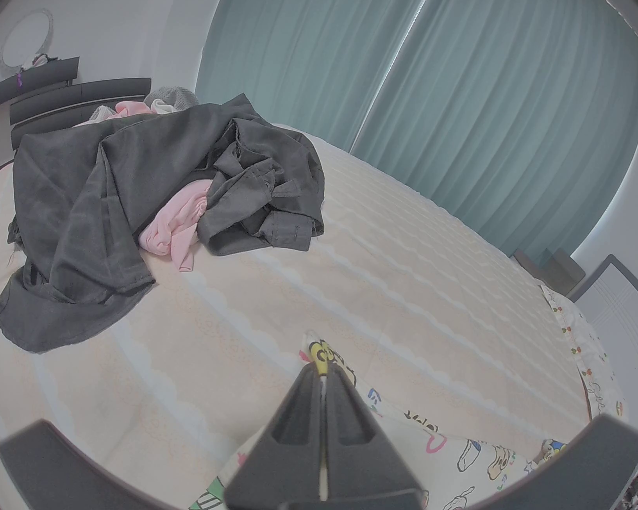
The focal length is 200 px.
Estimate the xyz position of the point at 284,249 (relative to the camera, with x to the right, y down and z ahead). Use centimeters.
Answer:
(-4.3, -0.7, 24.7)

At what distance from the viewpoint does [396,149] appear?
107.8cm

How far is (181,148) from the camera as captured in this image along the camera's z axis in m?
0.168

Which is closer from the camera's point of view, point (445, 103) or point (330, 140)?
point (445, 103)

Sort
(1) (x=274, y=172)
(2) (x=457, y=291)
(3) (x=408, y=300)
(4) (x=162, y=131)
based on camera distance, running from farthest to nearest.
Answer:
(2) (x=457, y=291) > (3) (x=408, y=300) > (1) (x=274, y=172) > (4) (x=162, y=131)

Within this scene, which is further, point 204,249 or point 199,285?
point 204,249

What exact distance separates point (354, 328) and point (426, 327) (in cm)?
10.6

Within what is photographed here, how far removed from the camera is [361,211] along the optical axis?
423 mm

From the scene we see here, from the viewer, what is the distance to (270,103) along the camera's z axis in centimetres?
123.5

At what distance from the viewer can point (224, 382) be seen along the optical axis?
0.118m

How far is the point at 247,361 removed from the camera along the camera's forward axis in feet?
0.447

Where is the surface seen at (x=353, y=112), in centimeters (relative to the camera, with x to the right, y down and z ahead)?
(20.8, -86.6, 106.9)

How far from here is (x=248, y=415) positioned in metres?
0.107

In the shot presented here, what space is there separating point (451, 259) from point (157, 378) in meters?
0.533

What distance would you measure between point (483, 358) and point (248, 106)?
57.4cm

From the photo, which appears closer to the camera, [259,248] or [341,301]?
[341,301]

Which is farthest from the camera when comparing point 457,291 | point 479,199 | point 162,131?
point 479,199

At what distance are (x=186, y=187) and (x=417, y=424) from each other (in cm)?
30.6

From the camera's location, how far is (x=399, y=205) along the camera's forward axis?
0.582 meters

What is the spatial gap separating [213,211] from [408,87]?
128.2 cm

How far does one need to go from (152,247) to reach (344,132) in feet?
4.226

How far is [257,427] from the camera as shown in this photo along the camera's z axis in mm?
103

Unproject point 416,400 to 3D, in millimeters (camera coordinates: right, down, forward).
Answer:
(90, 133, 149)
